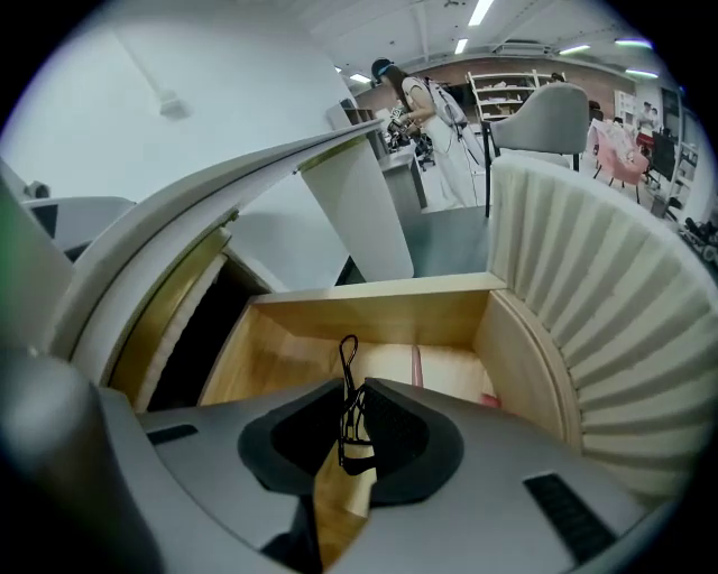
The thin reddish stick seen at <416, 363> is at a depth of 168 mm.
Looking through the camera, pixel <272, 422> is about 52 mm away.
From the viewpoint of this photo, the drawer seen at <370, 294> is 127 mm away.
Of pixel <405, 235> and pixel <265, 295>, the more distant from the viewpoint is pixel <405, 235>.
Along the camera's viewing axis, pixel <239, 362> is 181 mm out.
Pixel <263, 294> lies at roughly 215 mm from the camera.
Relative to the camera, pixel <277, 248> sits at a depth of 726 mm.
